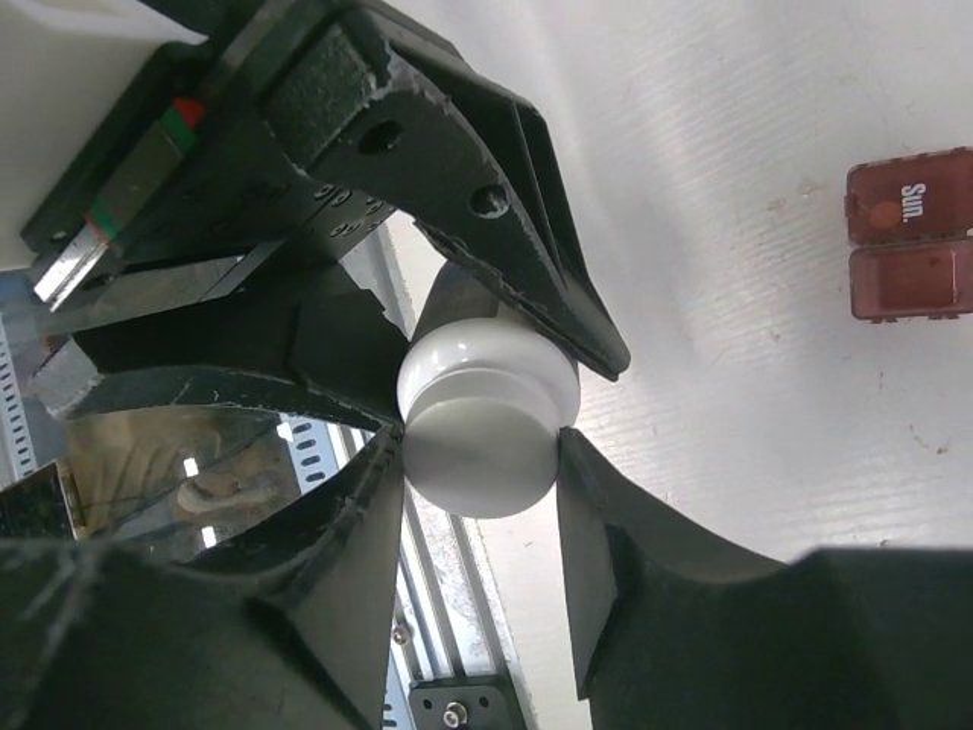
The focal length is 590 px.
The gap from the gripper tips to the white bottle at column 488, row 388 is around 1.8 cm.
